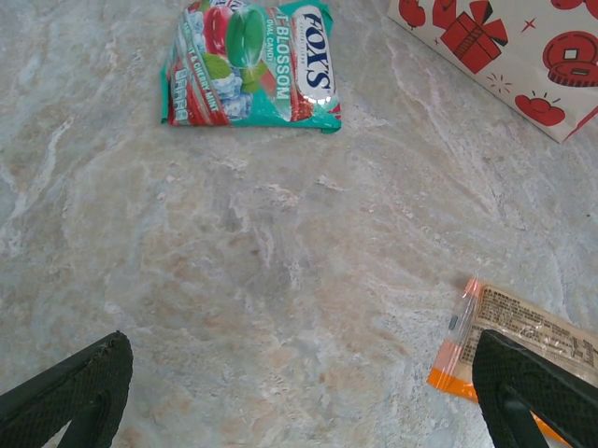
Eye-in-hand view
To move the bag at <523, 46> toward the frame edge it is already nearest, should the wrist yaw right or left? Left.
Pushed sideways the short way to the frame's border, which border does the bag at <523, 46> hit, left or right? Right.
